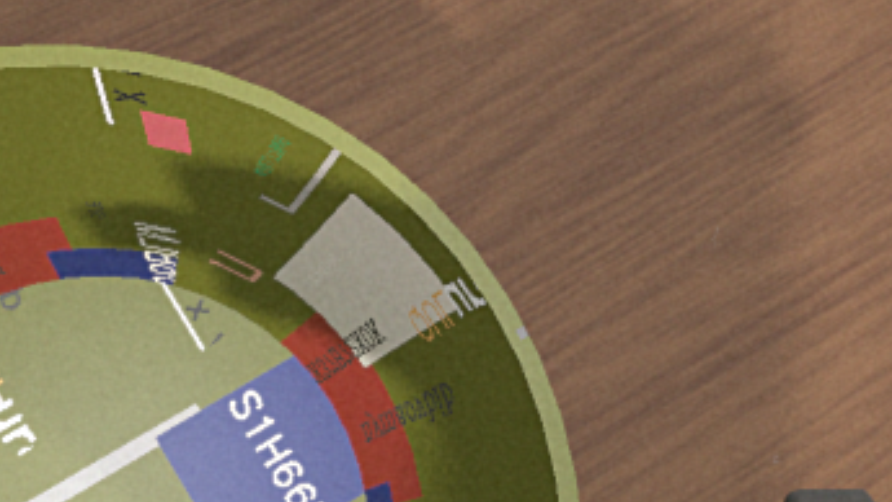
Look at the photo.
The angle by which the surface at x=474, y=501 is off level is 79°.
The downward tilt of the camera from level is 71°.
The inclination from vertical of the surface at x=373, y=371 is 12°.
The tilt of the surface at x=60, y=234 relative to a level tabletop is 78°.
